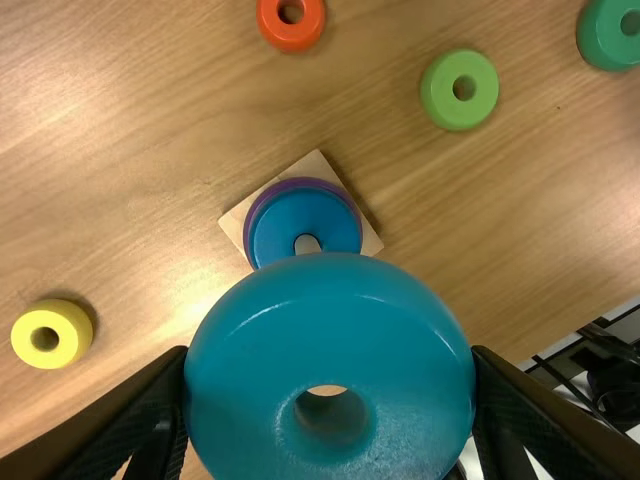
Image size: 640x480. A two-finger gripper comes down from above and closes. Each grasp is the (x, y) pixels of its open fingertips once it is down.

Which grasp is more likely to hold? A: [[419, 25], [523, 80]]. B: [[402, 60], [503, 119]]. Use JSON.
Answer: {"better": "B", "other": "slips"}

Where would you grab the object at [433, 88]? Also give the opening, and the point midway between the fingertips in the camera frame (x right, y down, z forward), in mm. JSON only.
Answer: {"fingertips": [[437, 41], [469, 142]], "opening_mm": 74, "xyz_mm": [93, -103, 277]}

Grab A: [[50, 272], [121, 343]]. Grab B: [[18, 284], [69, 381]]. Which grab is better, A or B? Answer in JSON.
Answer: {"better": "B", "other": "slips"}

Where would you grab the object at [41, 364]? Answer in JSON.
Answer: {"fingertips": [[23, 291], [93, 363]]}

